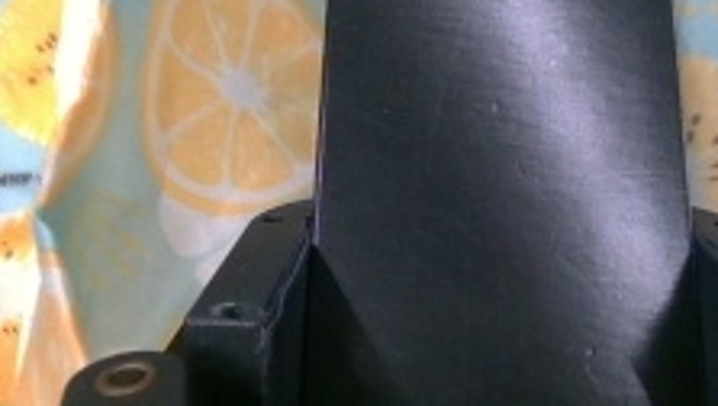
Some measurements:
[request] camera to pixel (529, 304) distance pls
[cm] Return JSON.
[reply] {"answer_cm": 8.3}
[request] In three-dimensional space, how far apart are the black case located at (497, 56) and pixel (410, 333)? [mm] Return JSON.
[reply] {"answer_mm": 38}
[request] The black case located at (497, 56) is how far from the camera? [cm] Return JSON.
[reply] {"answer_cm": 9.2}
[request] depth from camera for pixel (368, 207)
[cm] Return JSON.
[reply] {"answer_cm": 8.9}
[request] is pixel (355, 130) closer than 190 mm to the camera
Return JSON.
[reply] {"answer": true}
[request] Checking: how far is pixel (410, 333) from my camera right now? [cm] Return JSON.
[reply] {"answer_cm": 8.4}
